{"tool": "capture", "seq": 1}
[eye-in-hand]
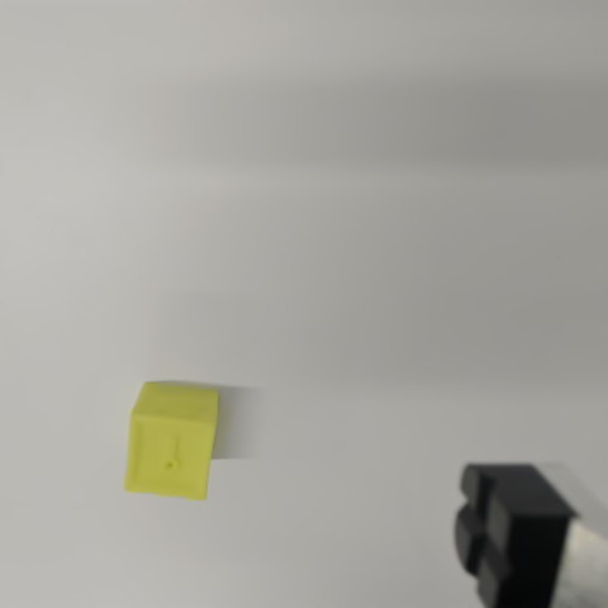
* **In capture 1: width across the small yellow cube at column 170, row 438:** 5.5 cm.
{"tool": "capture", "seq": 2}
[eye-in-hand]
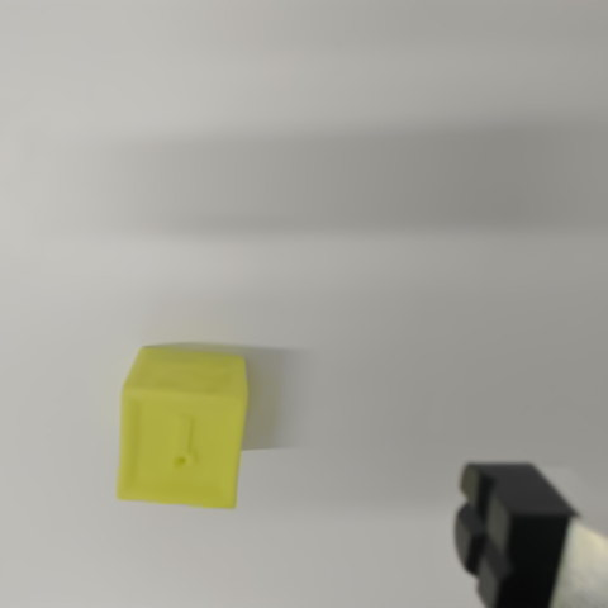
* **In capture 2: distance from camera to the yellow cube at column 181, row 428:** 27.9 cm.
